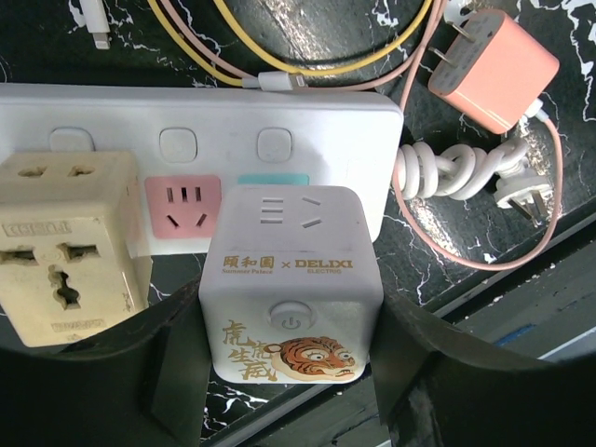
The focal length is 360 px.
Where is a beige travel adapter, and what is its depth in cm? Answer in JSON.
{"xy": [60, 246], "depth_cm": 12.1}
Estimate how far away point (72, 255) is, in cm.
12.6
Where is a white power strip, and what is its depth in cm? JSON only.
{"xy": [307, 122], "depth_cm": 16.1}
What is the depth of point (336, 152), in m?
0.171
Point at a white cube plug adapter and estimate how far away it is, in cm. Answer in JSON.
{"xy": [290, 280], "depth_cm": 10.5}
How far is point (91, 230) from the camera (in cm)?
11.9
